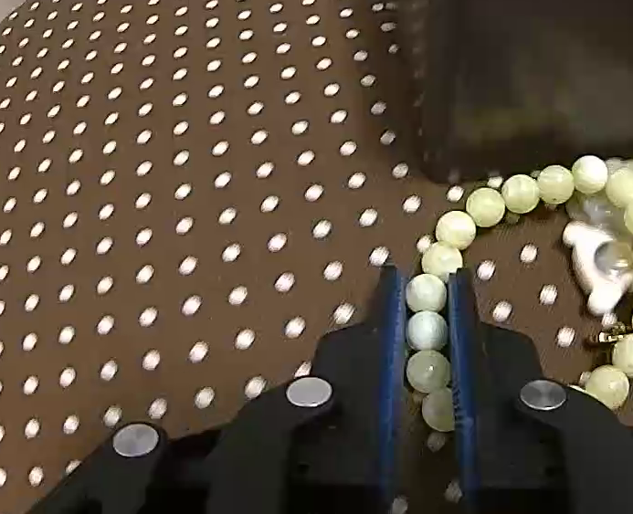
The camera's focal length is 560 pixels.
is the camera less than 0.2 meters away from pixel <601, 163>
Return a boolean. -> True
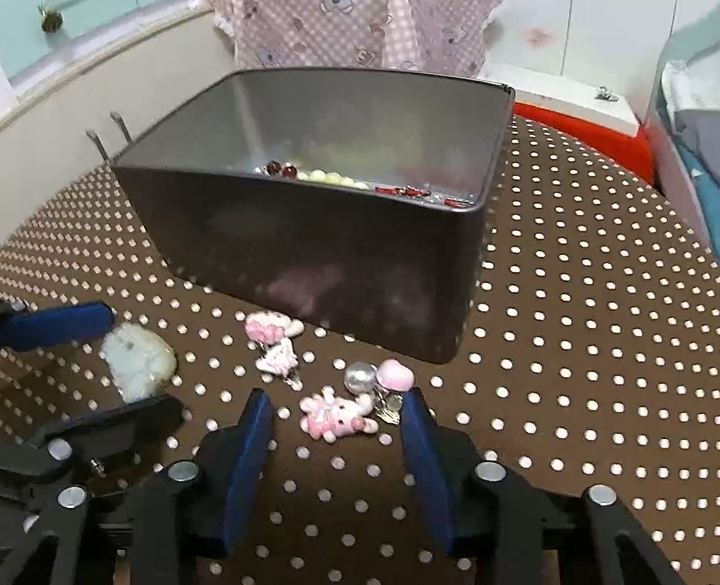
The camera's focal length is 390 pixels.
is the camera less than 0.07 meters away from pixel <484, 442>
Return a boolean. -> False
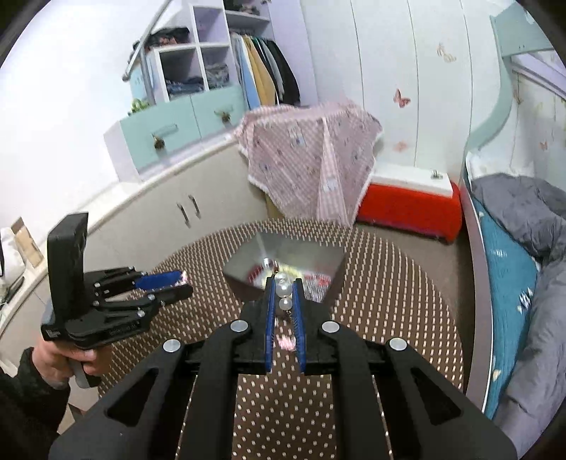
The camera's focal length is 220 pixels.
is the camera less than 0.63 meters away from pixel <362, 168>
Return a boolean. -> False
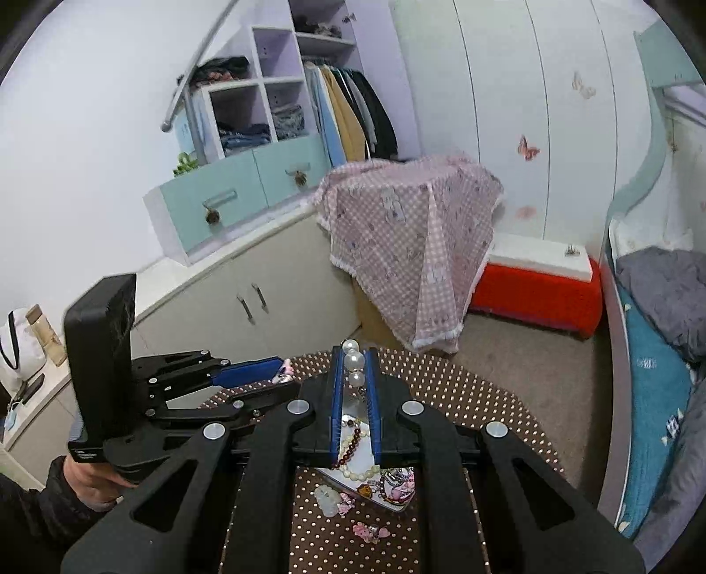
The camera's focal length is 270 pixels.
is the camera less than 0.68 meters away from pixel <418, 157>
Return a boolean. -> False
